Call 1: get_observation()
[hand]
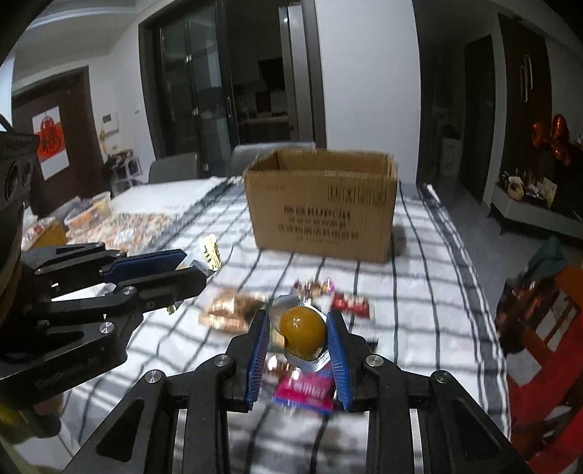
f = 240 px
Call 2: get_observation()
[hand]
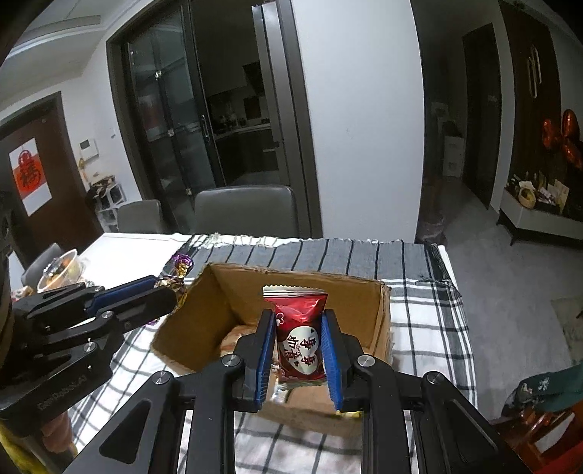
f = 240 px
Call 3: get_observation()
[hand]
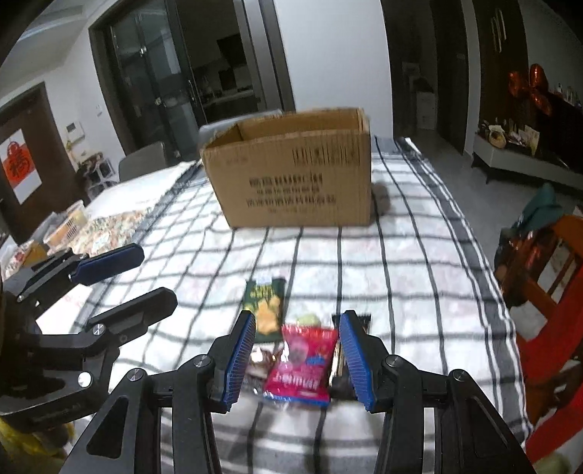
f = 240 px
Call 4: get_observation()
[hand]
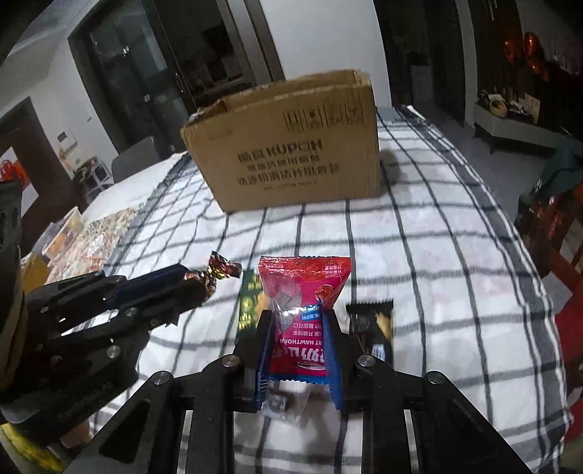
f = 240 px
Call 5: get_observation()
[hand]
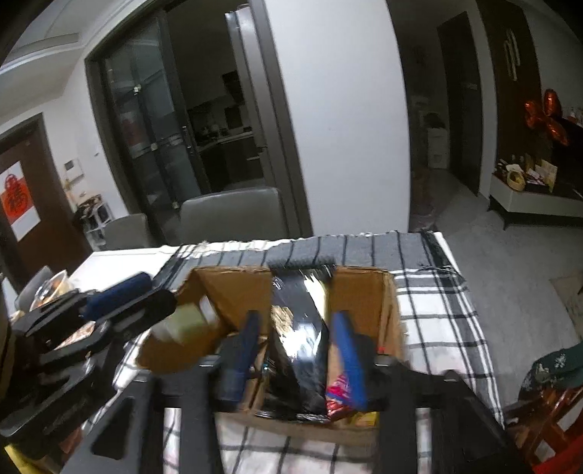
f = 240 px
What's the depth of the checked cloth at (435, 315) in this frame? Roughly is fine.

12 inches

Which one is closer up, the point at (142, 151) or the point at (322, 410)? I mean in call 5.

the point at (322, 410)

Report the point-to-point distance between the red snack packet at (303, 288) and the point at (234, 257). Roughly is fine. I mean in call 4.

7 inches

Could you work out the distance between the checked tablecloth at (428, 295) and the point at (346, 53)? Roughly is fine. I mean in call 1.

55 inches

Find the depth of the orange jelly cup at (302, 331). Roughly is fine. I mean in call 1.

4 inches

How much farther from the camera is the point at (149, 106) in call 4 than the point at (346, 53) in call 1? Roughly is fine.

13 inches

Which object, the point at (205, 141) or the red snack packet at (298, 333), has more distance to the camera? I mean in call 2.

the point at (205, 141)

